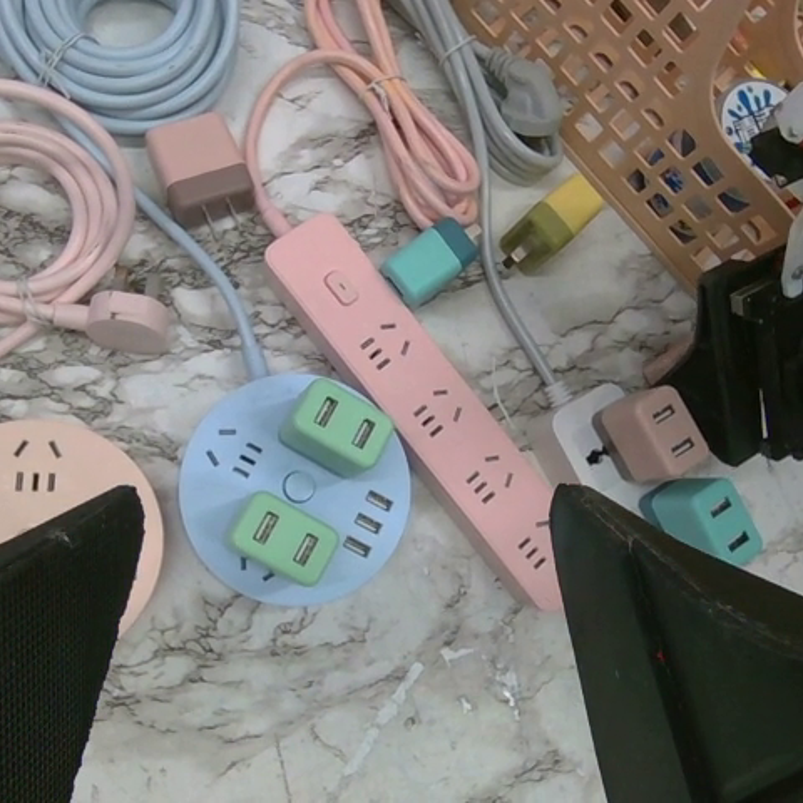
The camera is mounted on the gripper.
Asked to hand over the left-hand one of the two as seen in the picture, which would you give, the green plug @ (278, 536) or the pink power strip @ (485, 480)?
the green plug

In image pixels, stepping by dx = x of the green plug @ (278, 536) minus x of the pink power strip @ (485, 480) moves you which way, left or right?
left

